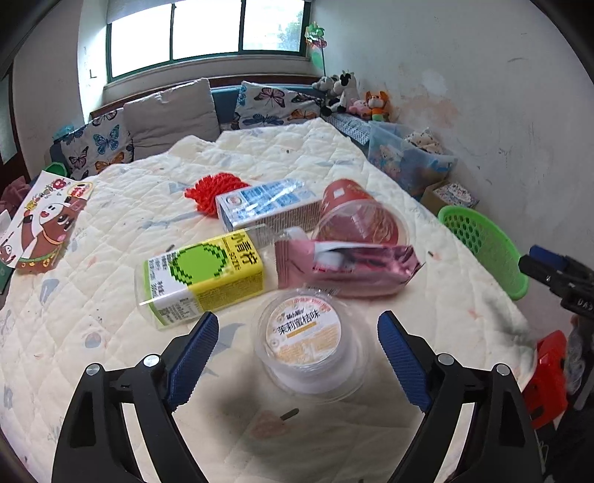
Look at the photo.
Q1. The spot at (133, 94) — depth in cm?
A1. Around 118.2 centimeters

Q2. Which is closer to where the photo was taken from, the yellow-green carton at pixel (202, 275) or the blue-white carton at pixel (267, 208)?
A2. The yellow-green carton

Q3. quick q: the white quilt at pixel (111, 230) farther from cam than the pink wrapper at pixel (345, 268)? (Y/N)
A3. Y

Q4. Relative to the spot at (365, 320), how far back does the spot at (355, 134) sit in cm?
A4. Around 103.2 centimeters

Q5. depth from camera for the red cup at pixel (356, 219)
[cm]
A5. Around 18.2 centimeters

